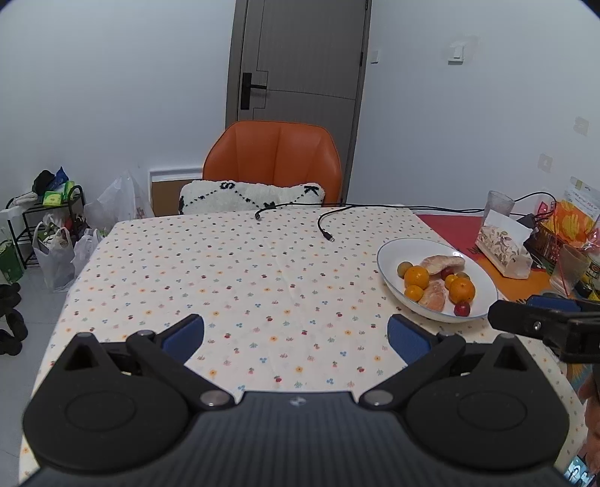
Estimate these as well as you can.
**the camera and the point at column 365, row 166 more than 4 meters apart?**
no

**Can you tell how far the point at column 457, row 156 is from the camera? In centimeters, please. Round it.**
Estimated at 102 centimeters.

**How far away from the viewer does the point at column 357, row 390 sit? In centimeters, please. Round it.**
The depth is 25 centimeters.

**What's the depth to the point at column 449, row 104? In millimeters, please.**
999 millimeters or so.

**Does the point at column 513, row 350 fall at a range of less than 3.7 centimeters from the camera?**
no

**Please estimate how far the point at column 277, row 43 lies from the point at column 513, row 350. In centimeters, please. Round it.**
roughly 185 centimeters

